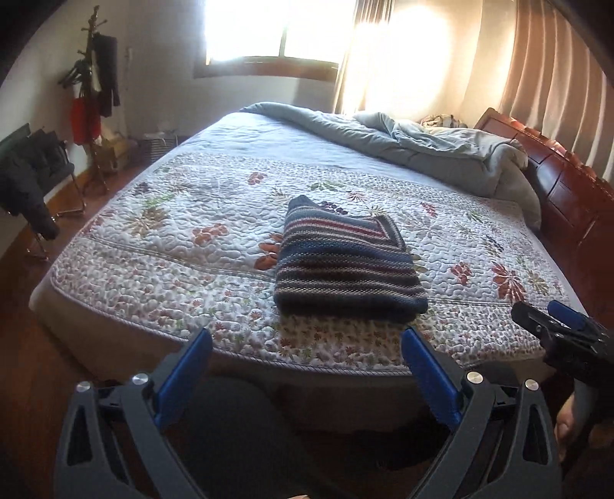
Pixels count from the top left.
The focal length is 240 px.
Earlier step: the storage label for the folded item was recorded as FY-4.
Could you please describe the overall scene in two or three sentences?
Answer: This is a bedroom with a large bed covered by a floral quilt, with a folded striped knit item lying on it. Bright light comes through a window at the back, and a coat rack and a chair with dark clothing stand on the left. Gripper jaws with blue pads are visible at the bottom of the view.
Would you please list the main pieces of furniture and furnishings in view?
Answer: Bed, chair, coat rack, curtains
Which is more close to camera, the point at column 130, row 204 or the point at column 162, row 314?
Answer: point at column 162, row 314
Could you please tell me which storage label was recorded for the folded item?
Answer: FY-4
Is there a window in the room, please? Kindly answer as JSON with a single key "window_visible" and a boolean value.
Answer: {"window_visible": true}
